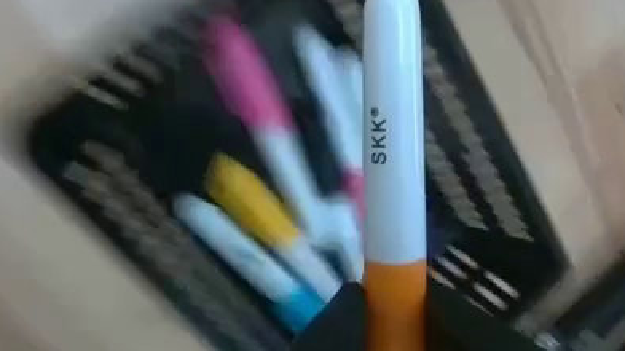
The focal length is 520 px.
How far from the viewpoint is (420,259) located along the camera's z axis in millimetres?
94

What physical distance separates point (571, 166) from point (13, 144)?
234mm

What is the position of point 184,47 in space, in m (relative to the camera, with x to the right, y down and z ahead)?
(-0.043, -0.043, 0.179)

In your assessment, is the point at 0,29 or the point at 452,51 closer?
the point at 0,29

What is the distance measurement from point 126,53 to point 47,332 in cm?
10.1

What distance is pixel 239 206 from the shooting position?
0.19m

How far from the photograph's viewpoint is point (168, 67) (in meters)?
0.18

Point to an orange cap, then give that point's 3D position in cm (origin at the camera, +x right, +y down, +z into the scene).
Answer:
(396,313), at (1.5, 2.5, 9.2)

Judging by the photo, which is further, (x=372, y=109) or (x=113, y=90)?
(x=113, y=90)

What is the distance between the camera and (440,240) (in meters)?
0.21

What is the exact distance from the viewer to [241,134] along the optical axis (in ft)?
0.61

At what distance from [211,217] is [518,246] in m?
0.12

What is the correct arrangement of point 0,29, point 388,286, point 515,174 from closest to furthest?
1. point 388,286
2. point 0,29
3. point 515,174

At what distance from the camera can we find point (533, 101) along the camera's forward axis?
0.23 metres

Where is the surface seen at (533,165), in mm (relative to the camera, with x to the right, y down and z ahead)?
(104, -5, 237)

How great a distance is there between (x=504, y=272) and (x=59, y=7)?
7.49 inches

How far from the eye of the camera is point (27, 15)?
16.7 centimetres

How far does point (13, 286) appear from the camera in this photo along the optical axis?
17.8 cm
